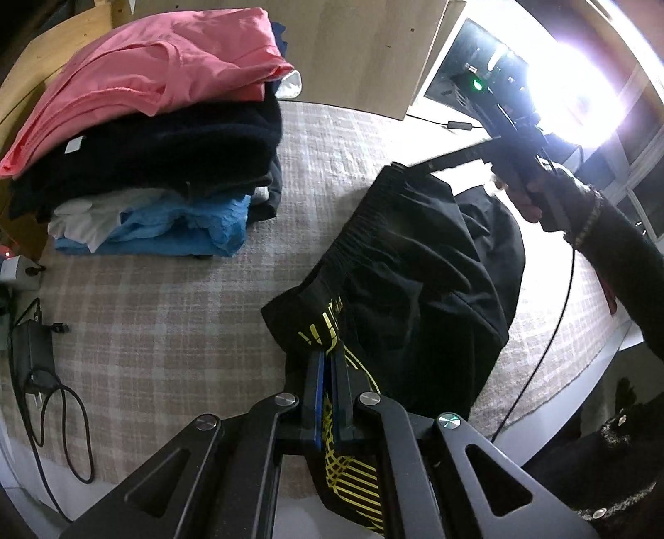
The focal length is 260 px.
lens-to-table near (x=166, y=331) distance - 18.1 centimetres
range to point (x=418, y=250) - 20.4 centimetres
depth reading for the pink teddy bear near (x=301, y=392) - Pink teddy bear not found
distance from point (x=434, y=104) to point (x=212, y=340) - 71.9 centimetres
